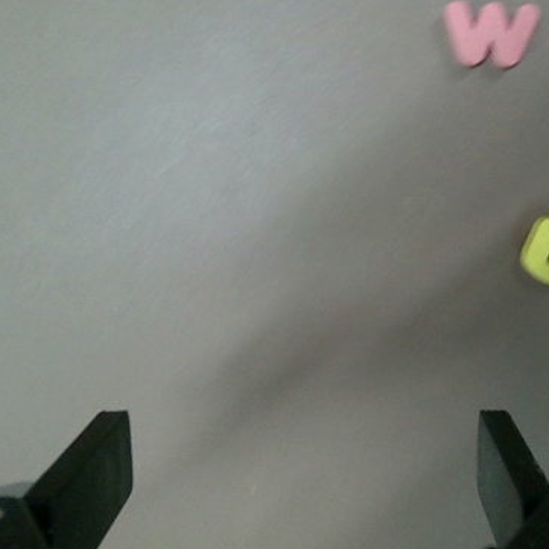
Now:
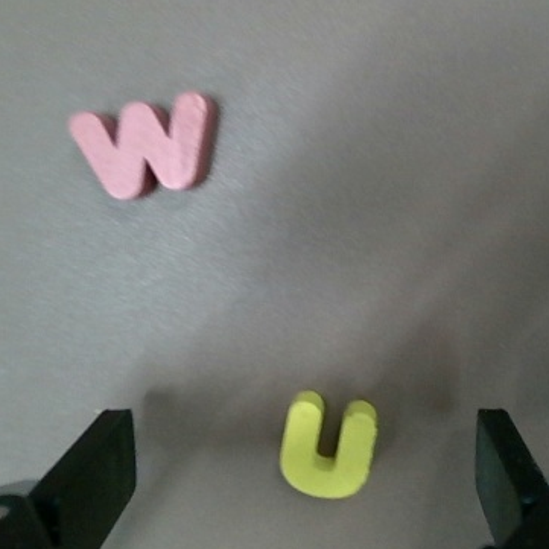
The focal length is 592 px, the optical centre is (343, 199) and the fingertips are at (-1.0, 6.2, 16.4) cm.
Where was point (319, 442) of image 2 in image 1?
out of view
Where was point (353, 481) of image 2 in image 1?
out of view
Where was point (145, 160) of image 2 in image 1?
[490, 42]
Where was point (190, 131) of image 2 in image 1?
[525, 30]
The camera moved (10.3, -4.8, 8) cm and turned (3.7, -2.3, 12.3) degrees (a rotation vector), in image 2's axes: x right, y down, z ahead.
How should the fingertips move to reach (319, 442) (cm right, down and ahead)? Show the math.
In image 1: out of view, so can't triangulate
Estimated depth ≈ 15.6 cm
Right of the camera = (x - centre x) * depth / focal length = (319 - 343) * 15.6 / 592 = -0.6 cm
Down from the camera = (y - centre y) * depth / focal length = (442 - 199) * 15.6 / 592 = 6.4 cm
Offset = (right, down, depth) - fingertips = (-0.6, 6.4, 15.6) - (-1.0, 6.2, 16.4) = (0.4, 0.2, -0.8) cm
Between the fingers? yes
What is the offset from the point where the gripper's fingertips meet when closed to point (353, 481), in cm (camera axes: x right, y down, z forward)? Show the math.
In image 1: out of view, so can't triangulate
Estimated depth ≈ 15.0 cm
Right of the camera = (x - centre x) * depth / focal length = (353 - 343) * 15.0 / 592 = 0.3 cm
Down from the camera = (y - centre y) * depth / focal length = (481 - 199) * 15.0 / 592 = 7.1 cm
Offset = (right, down, depth) - fingertips = (0.3, 7.1, 15.0) - (-1.0, 6.2, 16.4) = (1.3, 0.9, -1.4) cm
Between the fingers? yes
